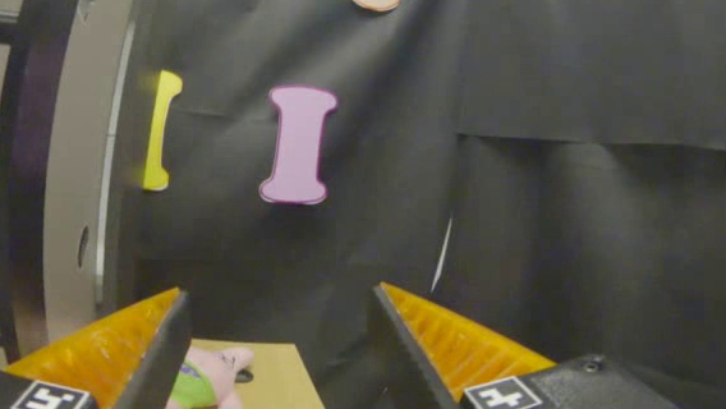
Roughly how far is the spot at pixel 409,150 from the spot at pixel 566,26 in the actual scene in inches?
~20.8 in.

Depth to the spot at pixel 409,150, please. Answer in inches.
~42.2 in.

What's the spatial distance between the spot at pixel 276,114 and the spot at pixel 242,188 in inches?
~8.4 in.

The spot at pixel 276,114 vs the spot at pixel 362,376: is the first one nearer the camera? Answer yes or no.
Yes.

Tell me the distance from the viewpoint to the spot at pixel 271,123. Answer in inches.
~36.6 in.

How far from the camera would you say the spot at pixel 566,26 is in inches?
~29.1 in.

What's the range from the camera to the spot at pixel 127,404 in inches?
~3.1 in.

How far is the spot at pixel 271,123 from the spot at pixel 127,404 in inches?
~35.7 in.

